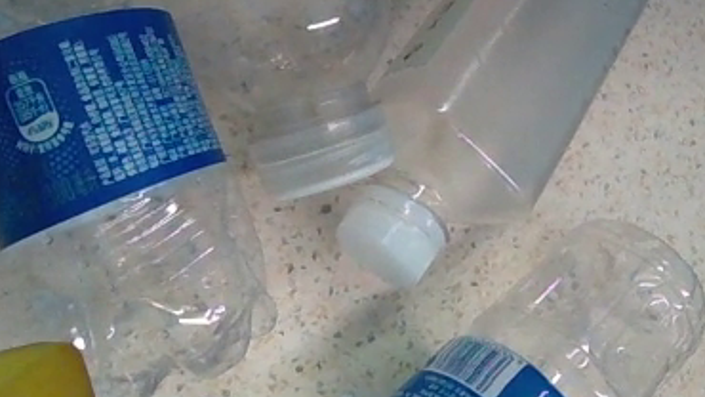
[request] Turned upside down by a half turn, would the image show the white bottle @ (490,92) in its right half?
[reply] no
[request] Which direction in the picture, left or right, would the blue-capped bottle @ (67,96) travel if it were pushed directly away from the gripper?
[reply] left
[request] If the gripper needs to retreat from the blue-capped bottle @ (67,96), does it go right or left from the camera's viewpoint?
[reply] right
